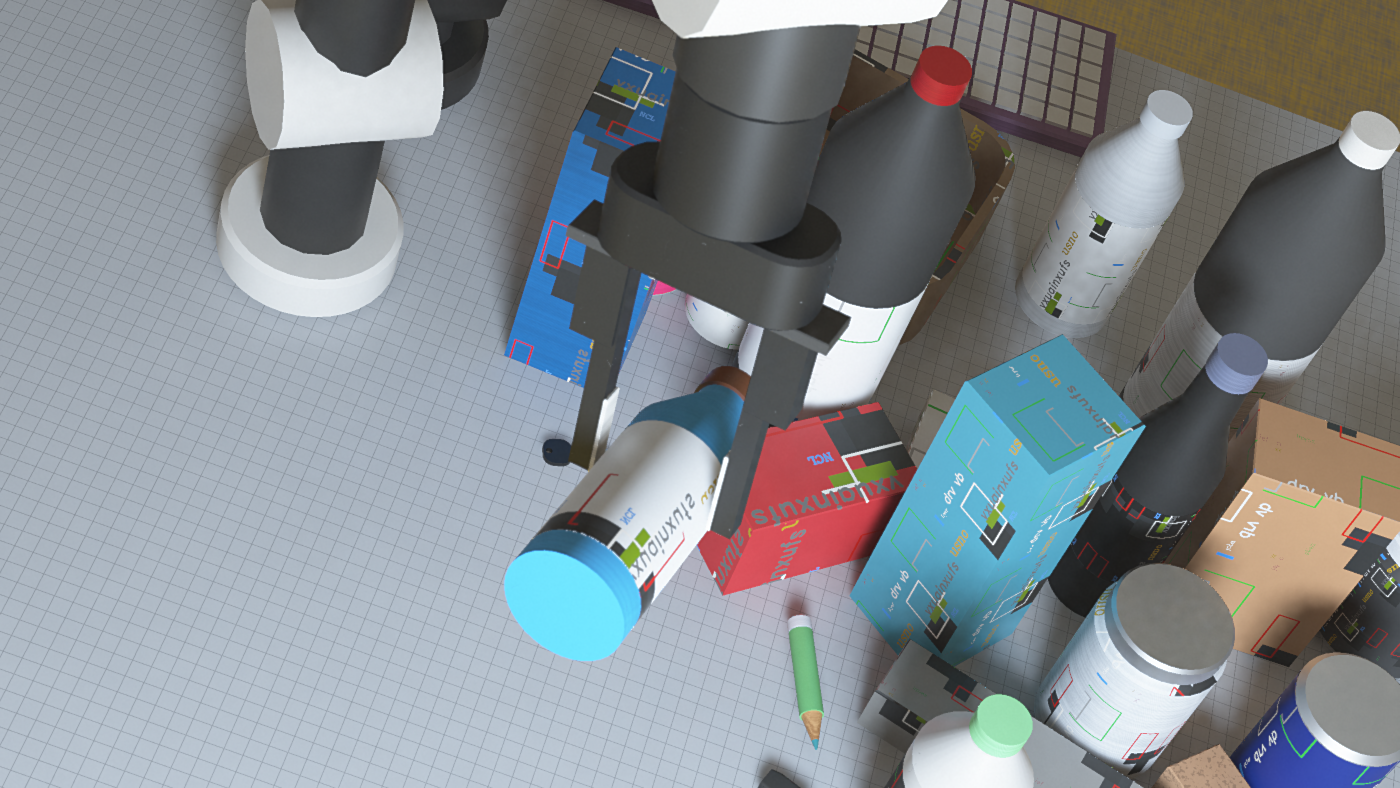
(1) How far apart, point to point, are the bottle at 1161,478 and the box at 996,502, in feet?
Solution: 0.4 ft
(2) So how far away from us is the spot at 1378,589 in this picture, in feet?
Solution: 5.1 ft
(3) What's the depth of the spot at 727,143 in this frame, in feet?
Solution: 3.1 ft
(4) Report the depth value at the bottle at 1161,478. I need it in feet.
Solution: 4.8 ft
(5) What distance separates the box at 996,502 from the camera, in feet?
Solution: 4.6 ft
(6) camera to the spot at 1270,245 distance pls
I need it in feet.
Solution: 4.8 ft
